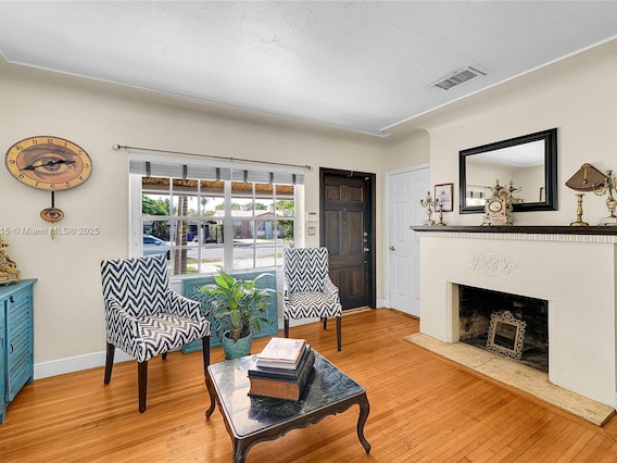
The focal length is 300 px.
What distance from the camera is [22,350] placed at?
2246 millimetres

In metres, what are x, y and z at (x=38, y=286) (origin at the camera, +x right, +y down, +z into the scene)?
(-2.27, 0.46, 2.47)

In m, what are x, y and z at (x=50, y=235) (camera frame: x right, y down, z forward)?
(-2.20, 0.03, 2.51)

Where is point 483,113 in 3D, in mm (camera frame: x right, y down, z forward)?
(1729, -1161, 2917)

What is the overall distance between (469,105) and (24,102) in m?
3.89

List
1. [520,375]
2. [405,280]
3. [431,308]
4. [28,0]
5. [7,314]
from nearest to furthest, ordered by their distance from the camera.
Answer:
1. [28,0]
2. [7,314]
3. [520,375]
4. [431,308]
5. [405,280]

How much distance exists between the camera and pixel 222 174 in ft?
10.7

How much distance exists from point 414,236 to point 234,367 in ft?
9.92

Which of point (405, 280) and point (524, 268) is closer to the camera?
point (524, 268)

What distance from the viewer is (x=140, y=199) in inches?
115

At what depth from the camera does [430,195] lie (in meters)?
3.52

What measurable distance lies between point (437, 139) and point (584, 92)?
1300 millimetres

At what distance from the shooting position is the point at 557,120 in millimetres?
2382

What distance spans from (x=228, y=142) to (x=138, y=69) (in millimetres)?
1151

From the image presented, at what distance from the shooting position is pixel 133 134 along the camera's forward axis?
2812 mm

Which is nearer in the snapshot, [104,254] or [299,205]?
[104,254]

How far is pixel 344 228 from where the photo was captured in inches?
165

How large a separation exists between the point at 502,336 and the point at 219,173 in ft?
11.1

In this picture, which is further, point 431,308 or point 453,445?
point 431,308

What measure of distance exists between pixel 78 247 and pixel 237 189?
5.22 feet

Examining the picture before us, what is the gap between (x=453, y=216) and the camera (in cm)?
324

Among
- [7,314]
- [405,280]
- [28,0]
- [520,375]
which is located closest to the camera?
[28,0]

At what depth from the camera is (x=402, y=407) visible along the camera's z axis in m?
2.06
